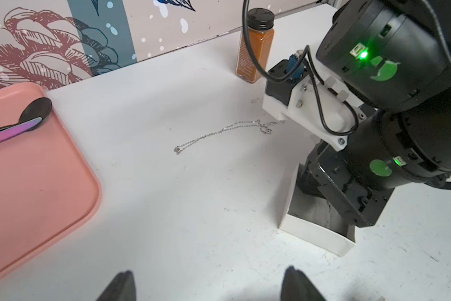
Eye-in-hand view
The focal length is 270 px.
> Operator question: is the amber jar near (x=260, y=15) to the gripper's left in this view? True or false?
false
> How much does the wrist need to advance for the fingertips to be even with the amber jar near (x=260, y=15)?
37.1 cm
